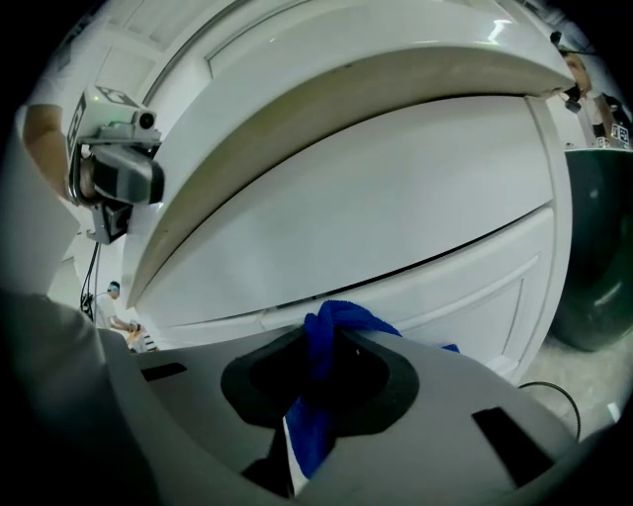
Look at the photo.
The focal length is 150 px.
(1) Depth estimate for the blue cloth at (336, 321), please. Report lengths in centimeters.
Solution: 9.7 cm
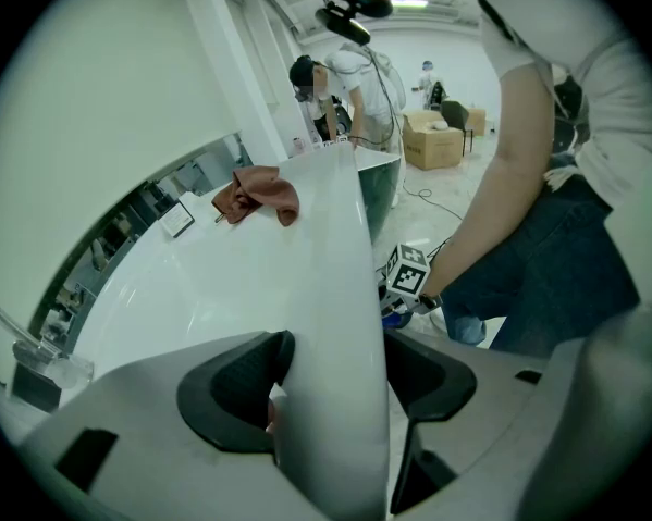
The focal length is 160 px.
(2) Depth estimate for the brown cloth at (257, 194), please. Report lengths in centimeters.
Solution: 22.0 cm
